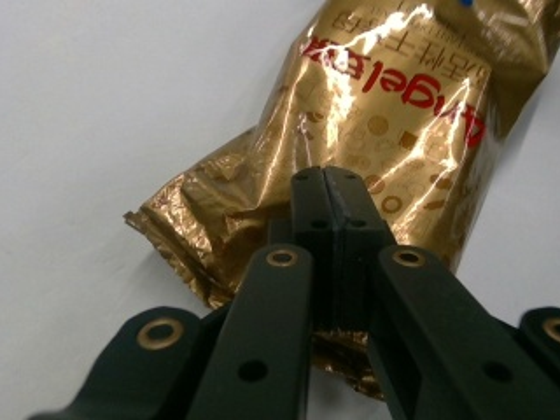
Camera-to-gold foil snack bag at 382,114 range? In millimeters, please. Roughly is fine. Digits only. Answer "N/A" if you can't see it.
109

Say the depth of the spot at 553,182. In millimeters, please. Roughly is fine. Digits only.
145

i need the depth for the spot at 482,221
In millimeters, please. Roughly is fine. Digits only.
135

